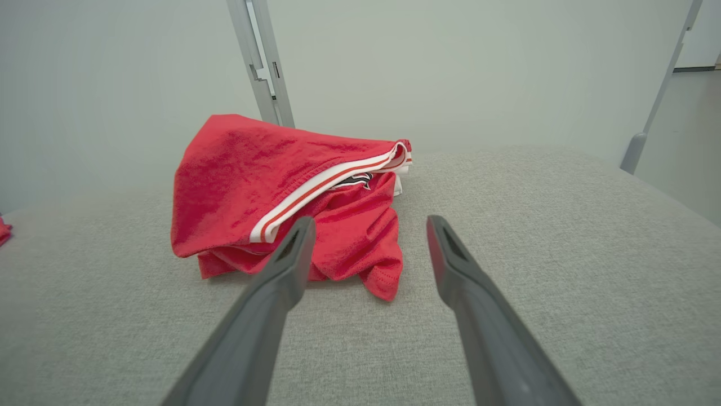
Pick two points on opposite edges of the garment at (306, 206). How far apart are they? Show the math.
Physical size: about 18.0 cm
Edges: (173, 191), (398, 218)
Size in the image = sqrt((398 - 173)^2 + (218 - 191)^2) = 227 px
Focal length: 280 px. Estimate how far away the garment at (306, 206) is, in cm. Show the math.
Depth = focal length * physical size / size in the image = 280 * 18.0 / 227 = 22.2 cm
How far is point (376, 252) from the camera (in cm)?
22.1
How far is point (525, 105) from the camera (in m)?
0.704
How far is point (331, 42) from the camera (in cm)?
62.2
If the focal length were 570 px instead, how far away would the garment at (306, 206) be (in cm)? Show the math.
Depth = focal length * physical size / size in the image = 570 * 18.0 / 227 = 45.2 cm
